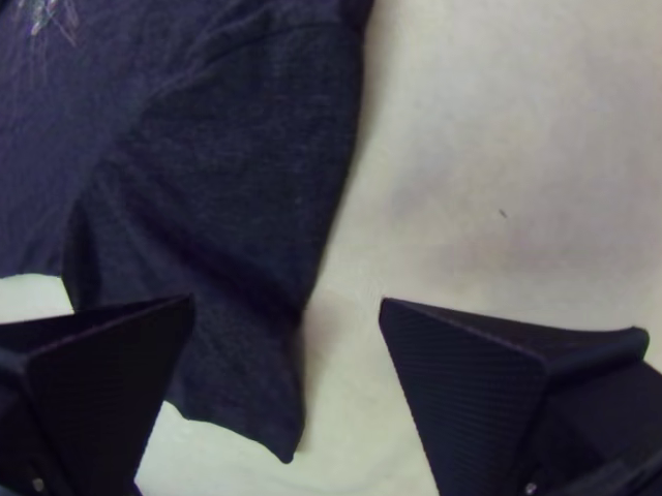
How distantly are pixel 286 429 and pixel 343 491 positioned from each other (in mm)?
59

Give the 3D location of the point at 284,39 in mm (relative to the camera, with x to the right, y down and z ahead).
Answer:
(-17, -84, 125)

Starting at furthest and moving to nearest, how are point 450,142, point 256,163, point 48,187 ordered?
point 48,187 > point 256,163 > point 450,142

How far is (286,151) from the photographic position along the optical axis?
5.47 inches

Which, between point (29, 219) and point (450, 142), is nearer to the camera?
point (450, 142)

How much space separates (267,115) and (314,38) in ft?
0.123

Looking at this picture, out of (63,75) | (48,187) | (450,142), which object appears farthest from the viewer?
(48,187)

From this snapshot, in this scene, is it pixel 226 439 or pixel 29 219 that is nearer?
pixel 226 439

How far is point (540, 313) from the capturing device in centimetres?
12.4

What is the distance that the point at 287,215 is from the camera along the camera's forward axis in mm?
146

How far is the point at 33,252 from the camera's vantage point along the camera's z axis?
0.230 meters

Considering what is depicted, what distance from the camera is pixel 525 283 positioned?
4.88 inches

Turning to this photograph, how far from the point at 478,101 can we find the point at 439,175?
0.105 feet

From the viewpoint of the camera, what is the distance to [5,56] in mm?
206

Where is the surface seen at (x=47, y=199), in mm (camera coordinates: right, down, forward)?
(-216, -32, 207)

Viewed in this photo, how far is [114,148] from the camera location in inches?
6.73

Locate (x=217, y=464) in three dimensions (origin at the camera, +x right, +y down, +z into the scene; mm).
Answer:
(-73, 153, 205)

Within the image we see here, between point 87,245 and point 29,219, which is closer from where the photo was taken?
point 87,245

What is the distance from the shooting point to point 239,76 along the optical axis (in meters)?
0.136

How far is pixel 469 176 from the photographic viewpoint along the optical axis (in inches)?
4.83

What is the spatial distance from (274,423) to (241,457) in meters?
0.054

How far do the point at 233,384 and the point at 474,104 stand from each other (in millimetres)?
174

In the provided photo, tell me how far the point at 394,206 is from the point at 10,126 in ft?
1.120
